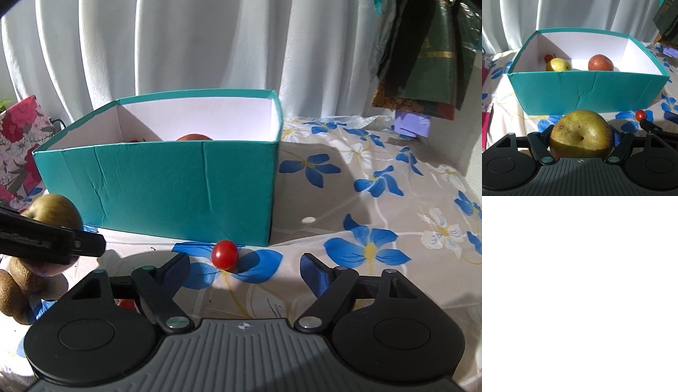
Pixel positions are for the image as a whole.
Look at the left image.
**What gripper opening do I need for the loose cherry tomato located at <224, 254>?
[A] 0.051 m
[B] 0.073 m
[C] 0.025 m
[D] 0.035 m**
C

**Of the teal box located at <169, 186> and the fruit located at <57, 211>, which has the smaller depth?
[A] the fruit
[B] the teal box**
A

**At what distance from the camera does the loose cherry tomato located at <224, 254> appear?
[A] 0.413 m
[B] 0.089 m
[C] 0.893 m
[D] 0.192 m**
D

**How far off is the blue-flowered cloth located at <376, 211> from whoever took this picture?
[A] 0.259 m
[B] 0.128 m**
A

